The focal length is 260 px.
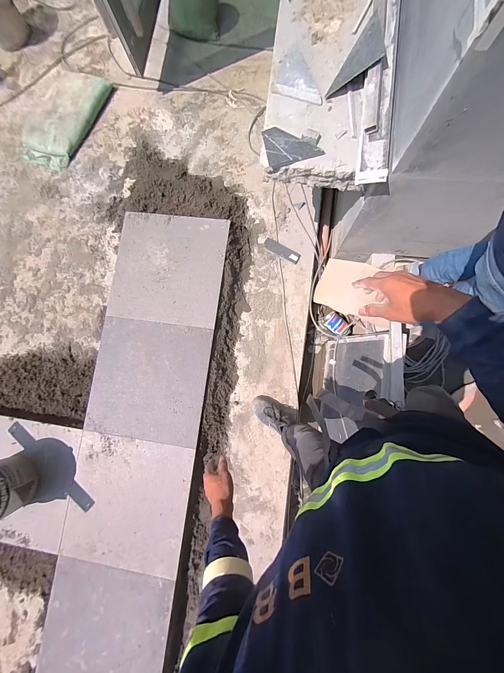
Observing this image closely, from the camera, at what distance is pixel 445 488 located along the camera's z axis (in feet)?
0.690

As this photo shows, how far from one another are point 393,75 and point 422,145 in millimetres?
399

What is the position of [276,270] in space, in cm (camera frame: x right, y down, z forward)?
(13.9, -37.7, 147.7)

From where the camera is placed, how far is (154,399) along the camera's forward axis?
1336mm

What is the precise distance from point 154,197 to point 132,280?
1.789 ft

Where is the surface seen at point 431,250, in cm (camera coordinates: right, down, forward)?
(86.9, -41.5, 124.3)

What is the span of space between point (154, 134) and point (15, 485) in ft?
7.058

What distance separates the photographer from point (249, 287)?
1.474 meters

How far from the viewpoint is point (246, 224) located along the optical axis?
1.535 meters

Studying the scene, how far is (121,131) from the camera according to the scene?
5.670 feet

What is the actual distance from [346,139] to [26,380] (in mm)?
1974

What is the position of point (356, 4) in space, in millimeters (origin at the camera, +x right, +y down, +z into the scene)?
(407, -1288, 997)

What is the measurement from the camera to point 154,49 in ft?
5.728

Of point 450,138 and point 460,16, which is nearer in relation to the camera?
point 460,16

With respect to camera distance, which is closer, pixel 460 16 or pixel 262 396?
pixel 460 16

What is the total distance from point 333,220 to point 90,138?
5.699ft

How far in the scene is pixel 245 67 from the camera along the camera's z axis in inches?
66.82

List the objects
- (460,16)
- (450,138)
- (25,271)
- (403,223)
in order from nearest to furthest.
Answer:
(460,16) → (450,138) → (403,223) → (25,271)

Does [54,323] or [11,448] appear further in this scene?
[54,323]

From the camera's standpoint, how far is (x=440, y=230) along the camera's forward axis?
3.510ft

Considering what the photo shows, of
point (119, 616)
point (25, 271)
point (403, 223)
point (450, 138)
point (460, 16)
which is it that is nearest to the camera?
point (460, 16)

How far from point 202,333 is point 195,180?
96.6cm

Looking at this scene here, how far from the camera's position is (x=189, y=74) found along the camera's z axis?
1.777 meters
